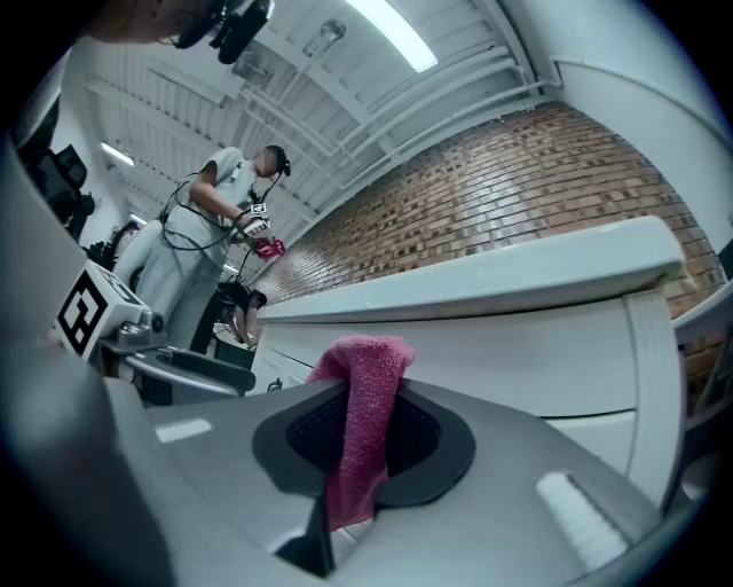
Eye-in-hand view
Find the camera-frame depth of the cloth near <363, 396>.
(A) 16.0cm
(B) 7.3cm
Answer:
B
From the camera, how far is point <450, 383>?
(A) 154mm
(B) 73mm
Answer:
A
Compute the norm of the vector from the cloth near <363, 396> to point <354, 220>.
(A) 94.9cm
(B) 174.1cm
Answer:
B
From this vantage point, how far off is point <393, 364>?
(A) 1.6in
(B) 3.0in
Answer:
B
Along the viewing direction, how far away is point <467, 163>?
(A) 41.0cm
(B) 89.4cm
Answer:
B
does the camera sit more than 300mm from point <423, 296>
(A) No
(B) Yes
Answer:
A
